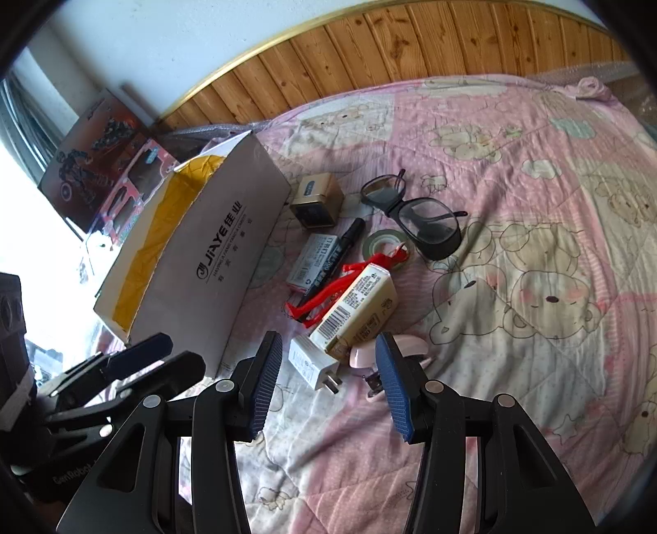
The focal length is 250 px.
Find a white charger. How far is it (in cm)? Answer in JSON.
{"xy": [312, 364], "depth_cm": 19.5}
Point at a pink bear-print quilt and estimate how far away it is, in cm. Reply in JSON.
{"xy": [534, 288], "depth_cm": 16.8}
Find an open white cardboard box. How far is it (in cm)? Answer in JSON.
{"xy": [222, 230], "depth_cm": 27.5}
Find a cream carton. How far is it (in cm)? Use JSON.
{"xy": [357, 304], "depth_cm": 18.2}
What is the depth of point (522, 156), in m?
0.24
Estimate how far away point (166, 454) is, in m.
0.05
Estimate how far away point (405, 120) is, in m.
0.38
